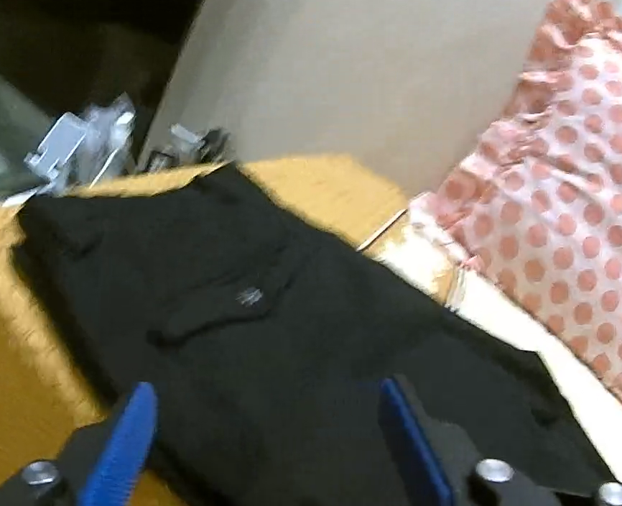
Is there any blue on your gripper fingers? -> Yes, your gripper fingers have blue on them.
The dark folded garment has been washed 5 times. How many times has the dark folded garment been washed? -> It has been washed 5 times.
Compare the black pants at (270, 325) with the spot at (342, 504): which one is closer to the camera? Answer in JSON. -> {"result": "spot at (342, 504)"}
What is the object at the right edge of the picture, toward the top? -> It is a ruffled pillow with a dotted pattern.
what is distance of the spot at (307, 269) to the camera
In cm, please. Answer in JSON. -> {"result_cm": 26.6}
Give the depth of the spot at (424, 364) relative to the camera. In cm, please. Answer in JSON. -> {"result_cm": 26.3}
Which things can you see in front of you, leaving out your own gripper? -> Folded black garment, polka-dot pillow, yellow surface, small clear and metallic items
